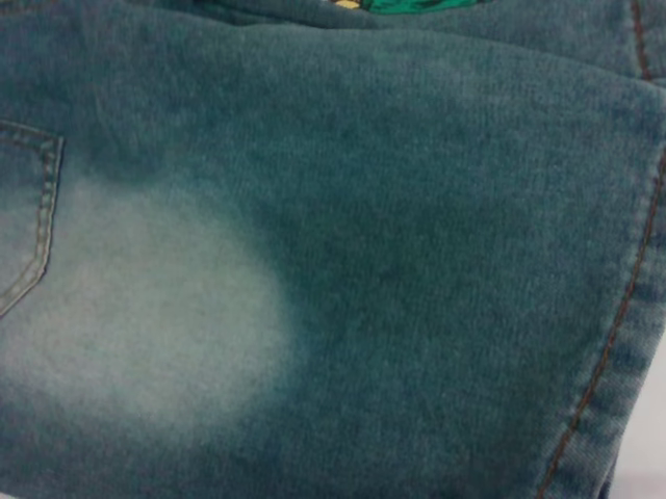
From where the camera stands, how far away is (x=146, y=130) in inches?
10.41

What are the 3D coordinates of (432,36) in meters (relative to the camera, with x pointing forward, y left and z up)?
(0.228, -0.033, 0.077)

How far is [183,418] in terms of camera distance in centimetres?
23.9

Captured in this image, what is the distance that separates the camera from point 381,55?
9.05 inches

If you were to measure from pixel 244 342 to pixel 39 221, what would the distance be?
0.368 feet

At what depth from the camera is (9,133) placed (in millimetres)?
291

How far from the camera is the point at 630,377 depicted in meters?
0.20

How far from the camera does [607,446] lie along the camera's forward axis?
0.20 m

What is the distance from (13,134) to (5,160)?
12 millimetres

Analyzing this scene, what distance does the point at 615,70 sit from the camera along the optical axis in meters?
0.23

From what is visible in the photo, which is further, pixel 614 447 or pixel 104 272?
pixel 104 272

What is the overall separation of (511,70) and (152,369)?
0.569 feet

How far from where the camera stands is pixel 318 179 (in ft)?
0.81

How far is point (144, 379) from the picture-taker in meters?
0.25

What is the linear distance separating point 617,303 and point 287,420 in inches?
4.74

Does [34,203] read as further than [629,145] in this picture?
Yes

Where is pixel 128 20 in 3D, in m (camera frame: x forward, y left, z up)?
(0.254, 0.085, 0.092)

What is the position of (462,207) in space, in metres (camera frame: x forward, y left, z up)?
(0.228, -0.044, 0.016)

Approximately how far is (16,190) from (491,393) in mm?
222

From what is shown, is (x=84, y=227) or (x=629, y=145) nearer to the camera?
(x=629, y=145)

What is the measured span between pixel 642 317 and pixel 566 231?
0.04m
